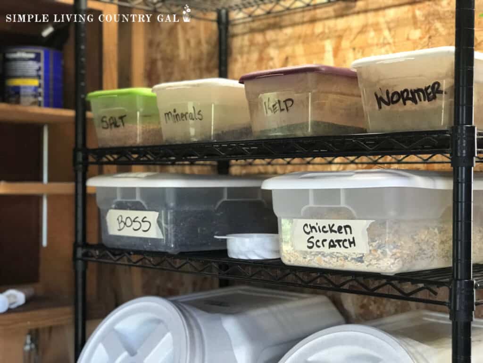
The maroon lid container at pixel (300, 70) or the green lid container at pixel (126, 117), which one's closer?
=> maroon lid container
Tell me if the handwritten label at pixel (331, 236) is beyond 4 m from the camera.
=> no
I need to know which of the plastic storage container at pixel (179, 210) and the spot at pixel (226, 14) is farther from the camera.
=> spot at pixel (226, 14)
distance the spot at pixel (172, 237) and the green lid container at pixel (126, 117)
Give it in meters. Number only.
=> 0.30
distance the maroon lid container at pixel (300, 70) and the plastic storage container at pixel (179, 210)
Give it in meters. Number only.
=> 0.42
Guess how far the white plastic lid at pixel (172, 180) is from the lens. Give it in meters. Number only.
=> 2.13
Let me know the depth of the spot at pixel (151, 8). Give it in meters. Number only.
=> 2.56
